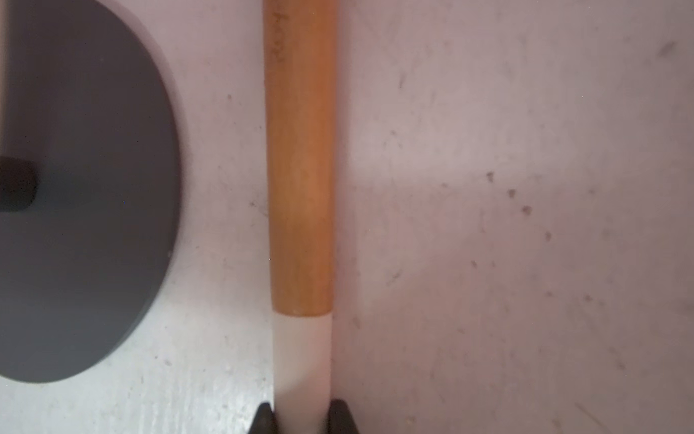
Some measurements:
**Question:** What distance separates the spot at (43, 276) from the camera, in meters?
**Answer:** Close to 0.111 meters.

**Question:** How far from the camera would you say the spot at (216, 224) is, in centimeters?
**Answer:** It's 10.5 centimeters away.

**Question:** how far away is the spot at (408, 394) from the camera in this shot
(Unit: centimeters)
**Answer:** 9.4 centimeters, roughly.

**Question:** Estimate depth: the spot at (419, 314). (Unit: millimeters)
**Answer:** About 95 millimeters.

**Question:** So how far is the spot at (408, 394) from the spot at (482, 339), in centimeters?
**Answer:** Around 2.4 centimeters, point to point.

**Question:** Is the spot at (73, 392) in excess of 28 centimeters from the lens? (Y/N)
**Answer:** N

